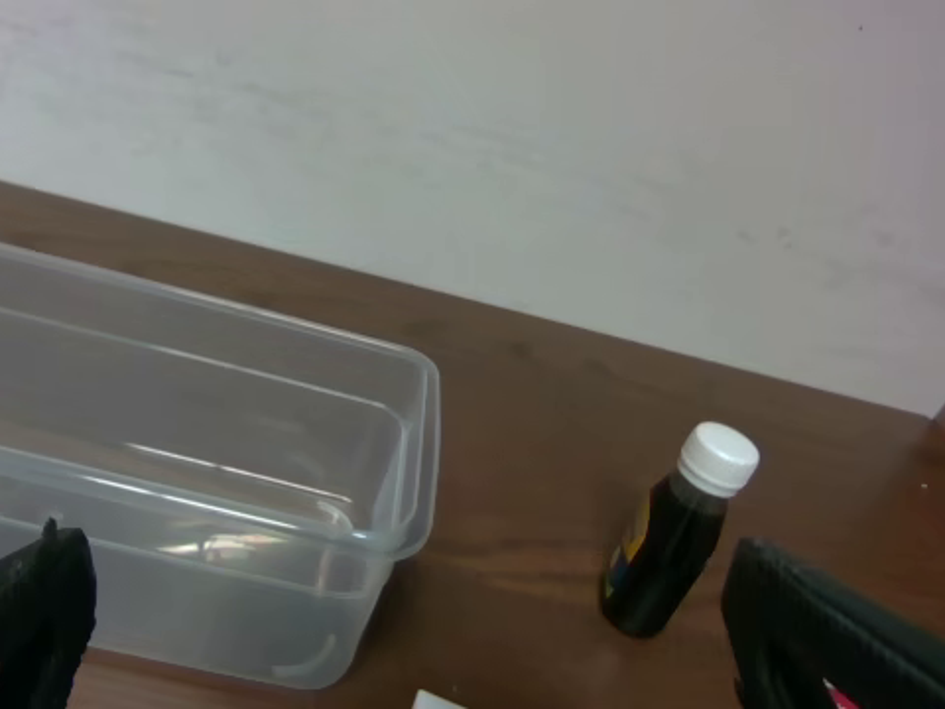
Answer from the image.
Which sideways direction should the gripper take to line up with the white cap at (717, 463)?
right
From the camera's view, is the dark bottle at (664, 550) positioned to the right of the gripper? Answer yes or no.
yes
